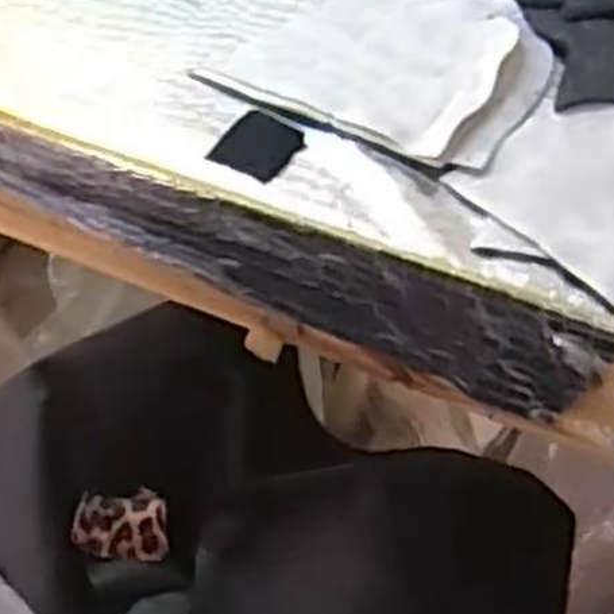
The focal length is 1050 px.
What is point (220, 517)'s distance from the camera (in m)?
0.490

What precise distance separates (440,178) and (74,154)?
0.150 metres

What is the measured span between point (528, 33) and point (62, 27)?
204mm

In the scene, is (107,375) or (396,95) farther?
(107,375)

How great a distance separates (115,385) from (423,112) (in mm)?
203

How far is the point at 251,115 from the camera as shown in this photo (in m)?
0.428

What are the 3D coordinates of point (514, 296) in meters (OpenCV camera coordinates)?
(0.073, -0.004, 0.368)

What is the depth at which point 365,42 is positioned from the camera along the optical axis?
0.445 metres

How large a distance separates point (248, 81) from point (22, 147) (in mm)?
98

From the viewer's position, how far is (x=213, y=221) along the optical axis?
42.2cm

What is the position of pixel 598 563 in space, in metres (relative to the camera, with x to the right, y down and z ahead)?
(0.234, 0.206, 0.822)

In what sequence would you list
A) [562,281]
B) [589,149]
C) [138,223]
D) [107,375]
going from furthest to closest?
[107,375], [138,223], [589,149], [562,281]

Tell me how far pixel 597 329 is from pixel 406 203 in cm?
8.6

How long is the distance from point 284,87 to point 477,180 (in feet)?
0.305

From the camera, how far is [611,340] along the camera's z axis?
358 millimetres

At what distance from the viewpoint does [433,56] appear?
43.8 cm

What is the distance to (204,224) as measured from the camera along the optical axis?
0.426 meters

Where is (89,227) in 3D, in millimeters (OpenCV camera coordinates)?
(-93, -34, 462)

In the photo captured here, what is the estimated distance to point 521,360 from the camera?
38.7cm

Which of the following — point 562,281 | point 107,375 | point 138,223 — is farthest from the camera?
point 107,375

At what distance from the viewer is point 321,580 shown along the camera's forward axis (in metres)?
0.464

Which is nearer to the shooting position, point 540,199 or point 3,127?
point 540,199

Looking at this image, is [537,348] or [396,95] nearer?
[537,348]
